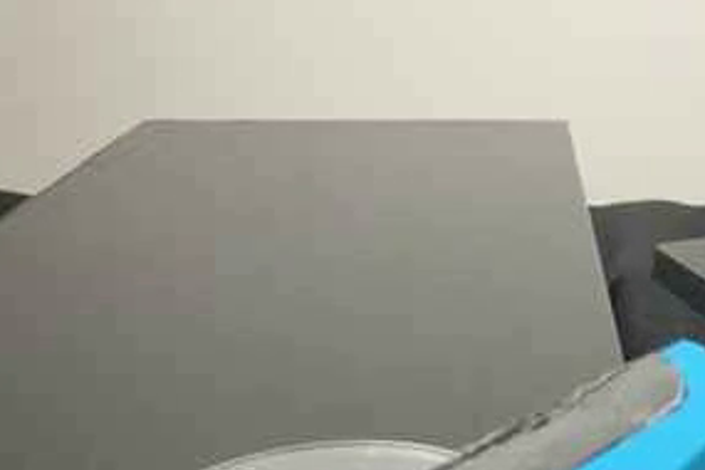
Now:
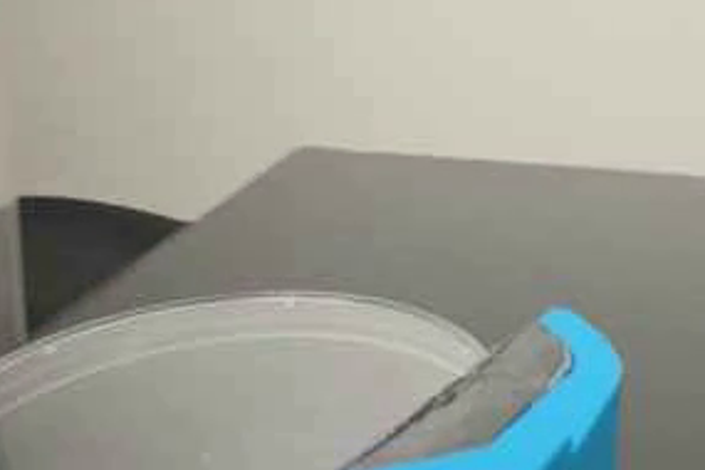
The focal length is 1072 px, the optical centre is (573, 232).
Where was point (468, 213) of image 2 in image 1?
[303, 177]
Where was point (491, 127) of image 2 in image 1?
[364, 74]
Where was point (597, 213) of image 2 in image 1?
[439, 166]
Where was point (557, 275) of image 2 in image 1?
[383, 238]
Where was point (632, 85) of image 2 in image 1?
[504, 21]
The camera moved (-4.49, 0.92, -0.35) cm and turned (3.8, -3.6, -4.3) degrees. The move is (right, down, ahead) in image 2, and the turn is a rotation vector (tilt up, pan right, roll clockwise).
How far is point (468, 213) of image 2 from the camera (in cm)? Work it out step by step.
Same point in image 1: (303, 177)
Lens distortion: small
With the camera's turn undone = (303, 177) rotated by (-3.8, 3.6, 4.3) degrees = (376, 231)
Disparity in x = 376 - 468 = -92 px
Pixels from centre = 376 - 573 = -197 px
Depth = (focal length · move right - pixels from centre · move ahead) / disparity = (1072 · (-4.49) - (-197) · (-0.35)) / (-92) = (-4813.28 - 68.95) / (-92) = -4882.23 / (-92) = 53.1 cm
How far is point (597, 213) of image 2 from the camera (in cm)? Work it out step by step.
Same point in image 1: (439, 166)
Lens distortion: small
With the camera's turn undone = (439, 166) rotated by (-3.8, 3.6, 4.3) degrees = (510, 230)
Disparity in x = 510 - 597 = -87 px
Pixels from centre = 510 - 573 = -63 px
Depth = (focal length · move right - pixels from centre · move ahead) / disparity = (1072 · (-4.49) - (-63) · (-0.35)) / (-87) = (-4813.28 - 22.05) / (-87) = -4835.33 / (-87) = 55.6 cm
